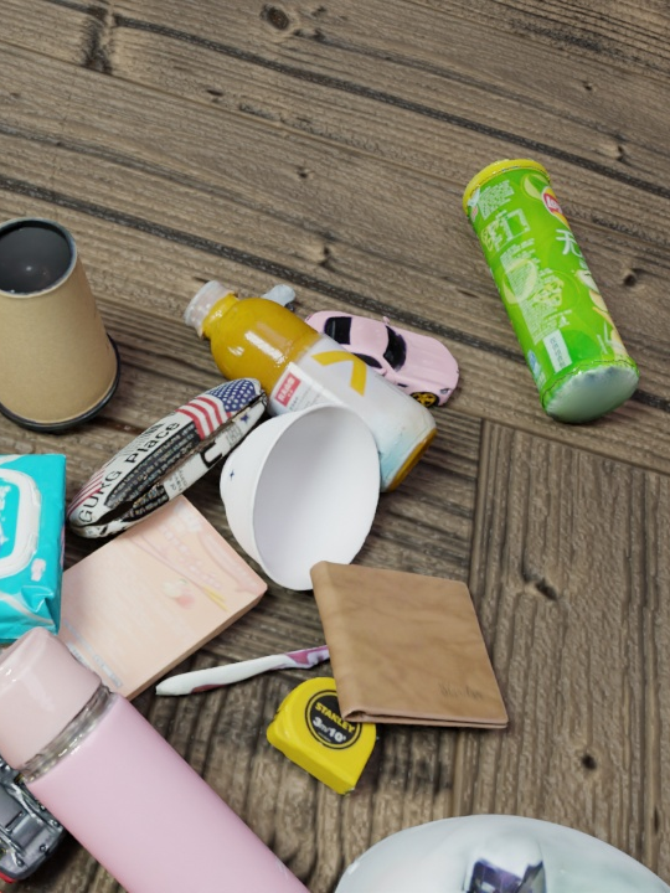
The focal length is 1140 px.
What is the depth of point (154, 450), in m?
0.71
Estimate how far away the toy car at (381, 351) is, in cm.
83.4
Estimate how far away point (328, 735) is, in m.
0.65
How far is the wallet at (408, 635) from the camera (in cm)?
68.9
